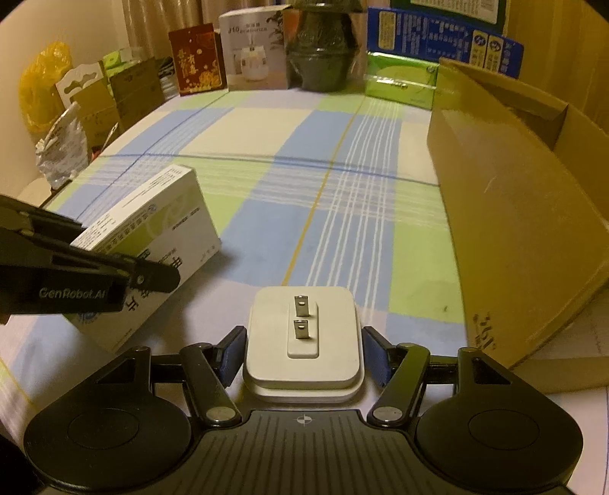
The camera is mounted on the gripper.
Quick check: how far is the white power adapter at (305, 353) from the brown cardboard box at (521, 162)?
Approx. 14.0 cm
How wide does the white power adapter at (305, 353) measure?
Approx. 5.0 cm
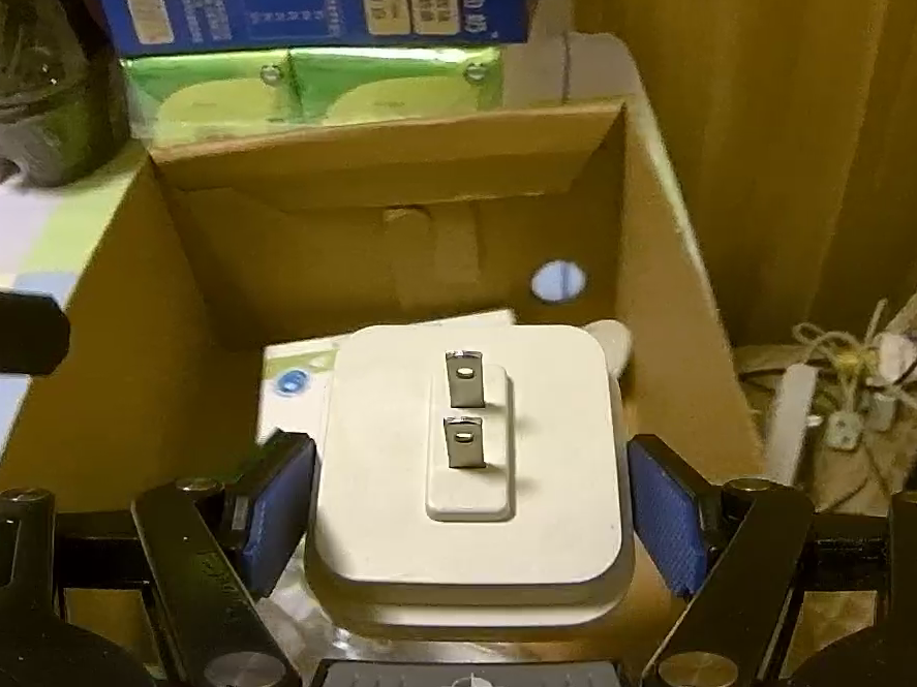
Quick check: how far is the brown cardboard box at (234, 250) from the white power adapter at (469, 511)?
Approx. 25.8 cm
